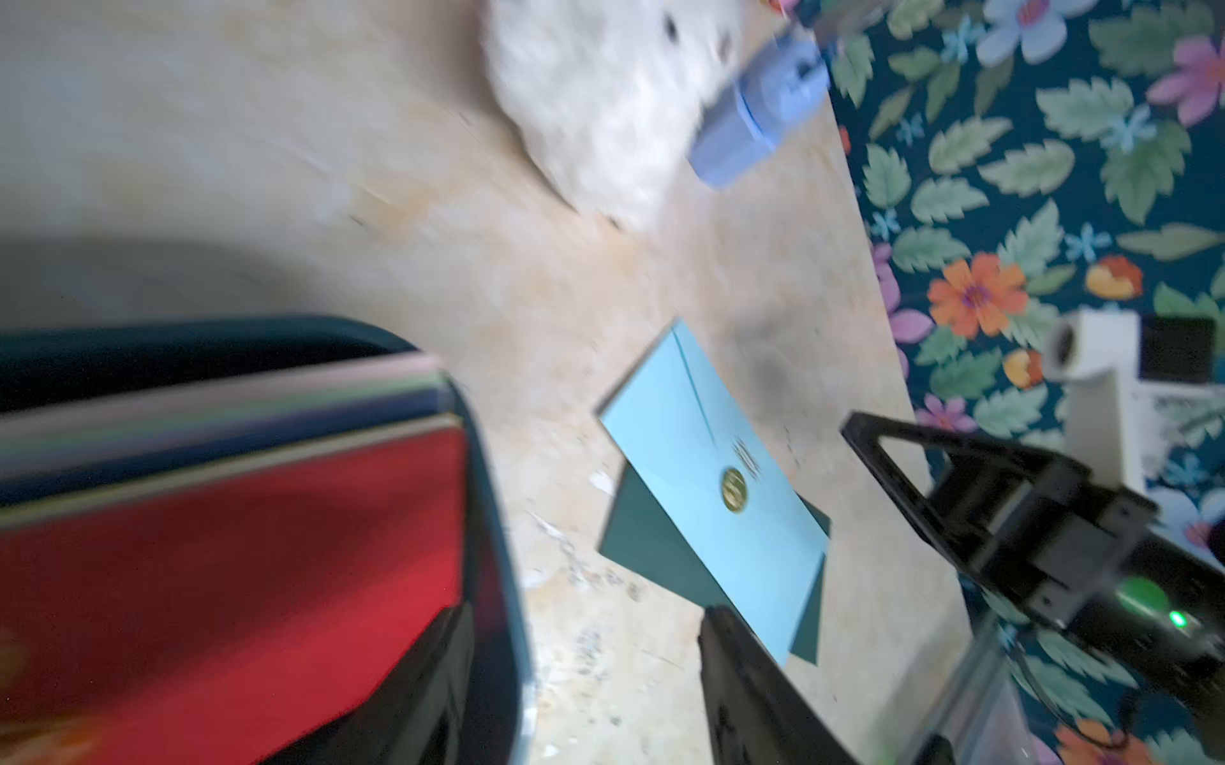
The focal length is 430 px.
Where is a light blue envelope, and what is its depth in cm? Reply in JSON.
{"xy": [674, 421], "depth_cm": 29.5}
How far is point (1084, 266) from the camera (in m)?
0.439
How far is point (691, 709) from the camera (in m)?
0.258
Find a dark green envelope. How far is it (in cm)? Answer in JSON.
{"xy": [644, 543], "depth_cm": 26.1}
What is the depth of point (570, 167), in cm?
22.2
